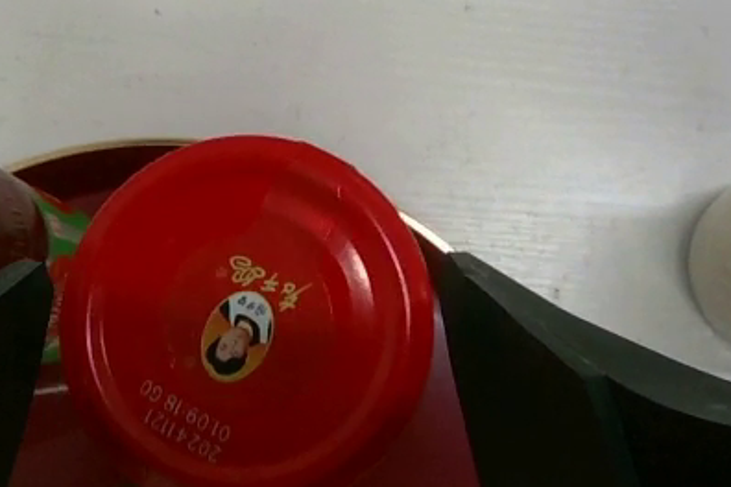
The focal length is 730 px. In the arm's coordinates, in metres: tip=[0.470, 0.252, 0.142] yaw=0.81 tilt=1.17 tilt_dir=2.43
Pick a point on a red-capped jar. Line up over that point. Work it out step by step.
Red-capped jar: pixel (250, 292)
Where the gripper would land: (242, 273)
Gap right in the picture ≈ 0.005 m
Gap up in the picture ≈ -0.007 m
Picture right, in the arm's axes = (cos(yaw), sin(yaw)) = (cos(0.81), sin(0.81)) = (0.689, 0.724)
Picture up, in the arm's axes = (-sin(yaw), cos(yaw)) = (-0.724, 0.689)
Move = gap right × picture right + gap up × picture up = 0.005 × (0.689, 0.724) + (-0.007) × (-0.724, 0.689) = (0.009, -0.001) m
New position = tip + move = (0.470, 0.252) + (0.009, -0.001) = (0.479, 0.251) m
Distance to move = √(0.009² + (-0.001)²) = 0.009 m
Lined up to begin with (within 0.02 m)? 0.009 < 0.02, so yes
